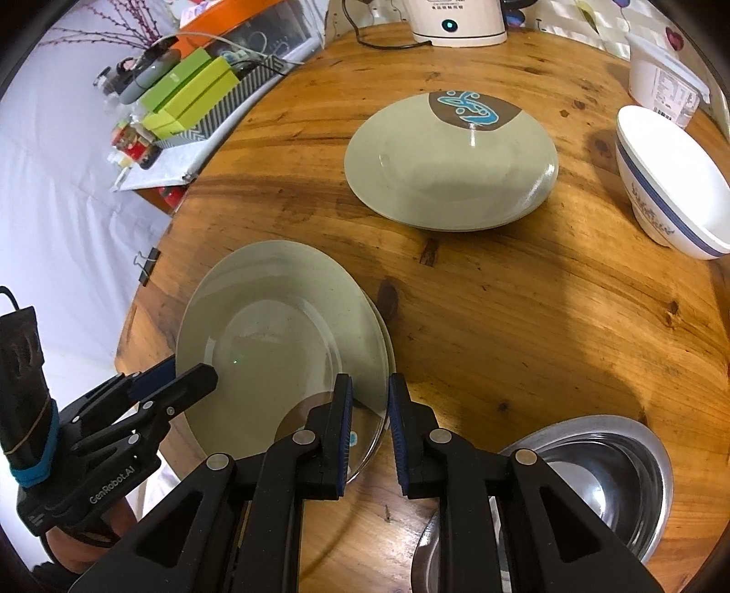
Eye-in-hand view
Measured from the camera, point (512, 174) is 147 millimeters away.
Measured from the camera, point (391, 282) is 165 millimeters away.
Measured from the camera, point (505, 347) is 132 millimeters away.
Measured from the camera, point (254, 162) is 262 millimeters away.
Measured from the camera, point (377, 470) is 134 millimeters away.
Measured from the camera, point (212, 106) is 352 millimeters away.
